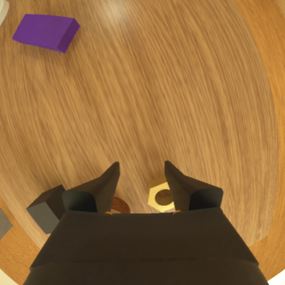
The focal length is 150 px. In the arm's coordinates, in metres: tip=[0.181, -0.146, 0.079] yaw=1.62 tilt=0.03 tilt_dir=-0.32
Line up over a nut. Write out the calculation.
Nut: at (159, 201)
Spot straight below the gripper: (142, 161)
Gap right in the picture ≈ 0.022 m
Gap up in the picture ≈ -0.051 m
Picture right, in the arm's axes = (cos(yaw), sin(yaw)) = (cos(1.62), sin(1.62)) = (-0.049, 0.999)
Picture up, in the arm's axes = (-sin(yaw), cos(yaw)) = (-0.999, -0.049)
Move = gap right × picture right + gap up × picture up = 0.022 × (-0.049, 0.999) + (-0.051) × (-0.999, -0.049) = (0.050, 0.024) m
New position = tip + move = (0.181, -0.146) + (0.050, 0.024) = (0.231, -0.122) m
Length of the move = √(0.050² + 0.024²) = 0.055 m
Lined up before the move (within 0.02 m)? 0.055 ≥ 0.02, so no
